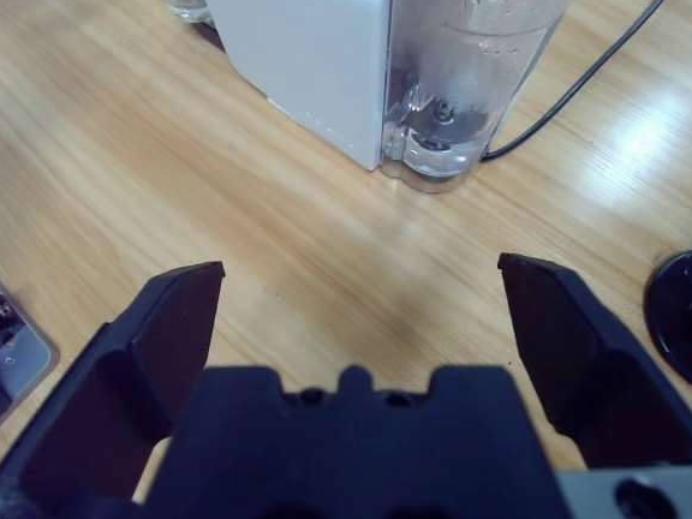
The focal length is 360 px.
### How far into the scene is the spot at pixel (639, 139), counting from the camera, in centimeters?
31.3 centimeters

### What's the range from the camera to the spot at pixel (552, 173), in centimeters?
30.5 centimeters

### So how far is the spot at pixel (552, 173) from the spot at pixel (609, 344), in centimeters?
28.1 centimeters

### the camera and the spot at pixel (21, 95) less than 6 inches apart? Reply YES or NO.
NO

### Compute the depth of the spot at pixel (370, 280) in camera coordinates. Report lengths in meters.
0.279 meters

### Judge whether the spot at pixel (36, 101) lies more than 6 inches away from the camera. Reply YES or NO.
YES

